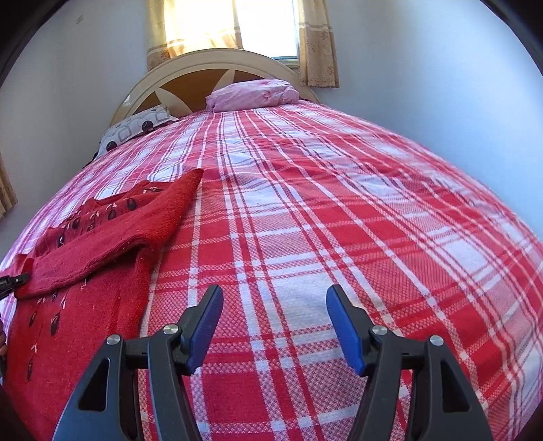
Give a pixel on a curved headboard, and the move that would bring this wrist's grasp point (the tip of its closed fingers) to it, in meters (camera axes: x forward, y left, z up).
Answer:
[217,61], offset (1.011, 0.429, 1.351)

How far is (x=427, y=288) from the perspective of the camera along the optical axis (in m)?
0.12

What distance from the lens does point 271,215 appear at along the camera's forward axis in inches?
8.78

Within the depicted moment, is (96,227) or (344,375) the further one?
(96,227)

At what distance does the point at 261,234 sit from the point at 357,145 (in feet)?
1.18

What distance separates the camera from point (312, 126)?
0.58 meters

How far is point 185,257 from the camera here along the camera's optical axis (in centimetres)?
18.0

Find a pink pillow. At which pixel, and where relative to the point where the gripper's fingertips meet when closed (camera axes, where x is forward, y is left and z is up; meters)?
[255,95], offset (0.897, 0.109, 0.849)

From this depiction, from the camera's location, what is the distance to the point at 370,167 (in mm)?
317

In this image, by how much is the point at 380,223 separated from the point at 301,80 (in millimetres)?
1648

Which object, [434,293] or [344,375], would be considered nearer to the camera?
[344,375]

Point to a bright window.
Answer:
(265, 26)

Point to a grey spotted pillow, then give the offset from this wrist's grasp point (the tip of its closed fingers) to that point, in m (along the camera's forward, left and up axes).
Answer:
[135,127], offset (0.852, 0.877, 0.710)

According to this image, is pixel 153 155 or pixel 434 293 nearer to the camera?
pixel 434 293

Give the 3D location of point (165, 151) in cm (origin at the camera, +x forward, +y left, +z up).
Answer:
(53.6, 32.8, 24.7)

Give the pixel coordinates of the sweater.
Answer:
(85, 322)

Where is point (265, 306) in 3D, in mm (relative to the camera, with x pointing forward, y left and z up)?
(132, 5, -48)

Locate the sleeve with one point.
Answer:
(112,244)

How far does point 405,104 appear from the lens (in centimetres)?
118.0

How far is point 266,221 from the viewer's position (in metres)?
0.21

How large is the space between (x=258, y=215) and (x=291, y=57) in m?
1.83

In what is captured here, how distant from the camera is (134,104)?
1.19 meters

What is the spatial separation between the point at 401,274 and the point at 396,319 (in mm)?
42
